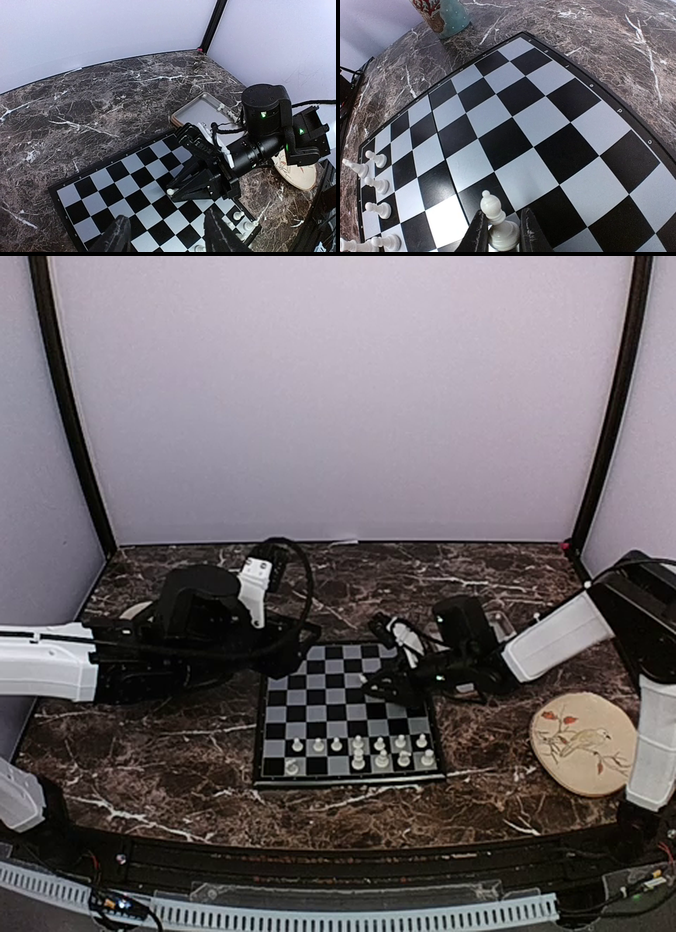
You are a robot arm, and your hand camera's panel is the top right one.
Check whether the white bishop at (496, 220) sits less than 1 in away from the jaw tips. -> yes
